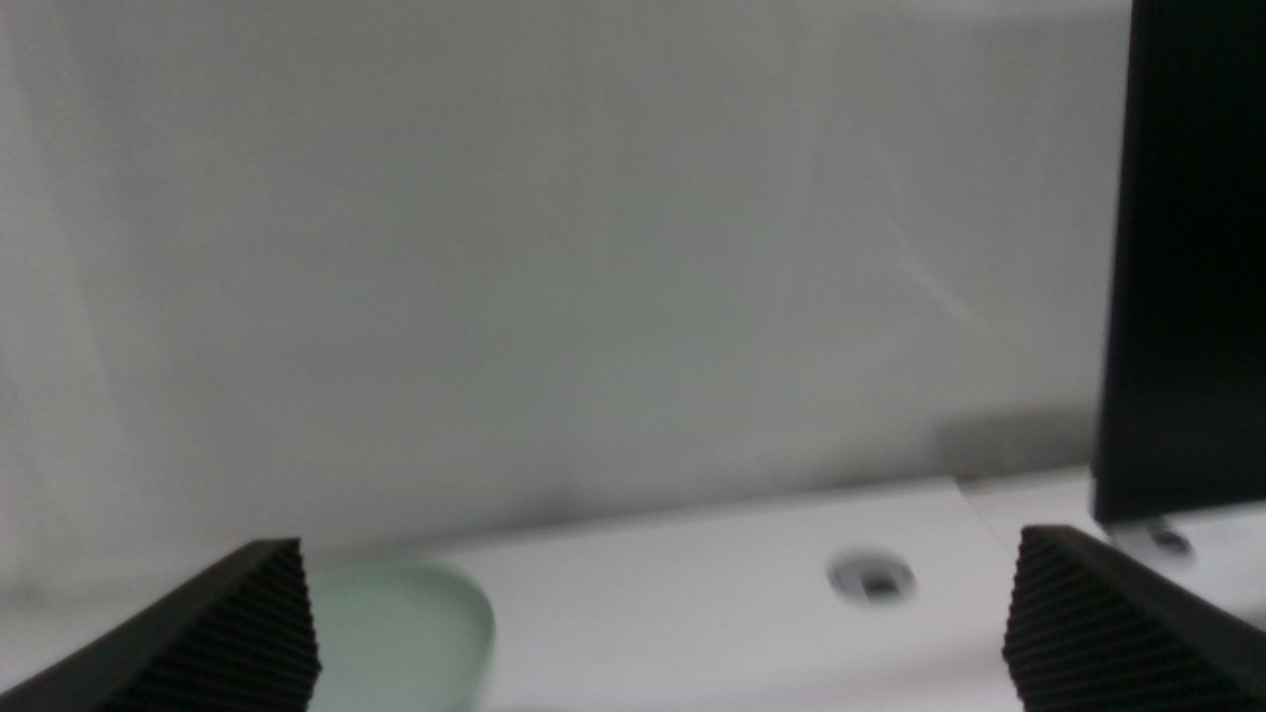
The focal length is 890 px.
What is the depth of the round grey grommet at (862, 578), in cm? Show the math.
True size: about 5.6 cm
Edges: (829, 578), (914, 578)
Size in pixels = 914 - 829 = 85 px
Depth = focal length * true size / size in pixels = 890 * 5.6 / 85 = 58.6 cm
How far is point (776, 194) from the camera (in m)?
0.63
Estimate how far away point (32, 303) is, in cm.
56.3
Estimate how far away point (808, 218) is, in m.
0.64
